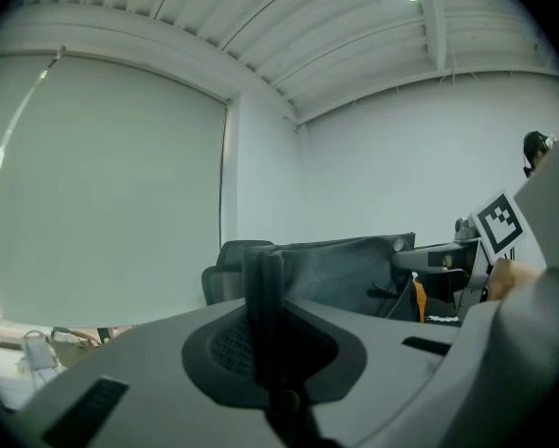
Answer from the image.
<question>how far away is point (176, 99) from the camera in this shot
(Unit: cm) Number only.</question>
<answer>87.1</answer>
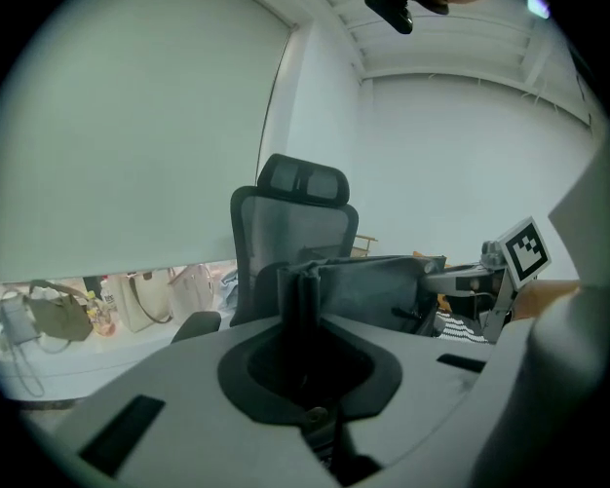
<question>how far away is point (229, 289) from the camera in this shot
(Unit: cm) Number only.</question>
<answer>73.4</answer>
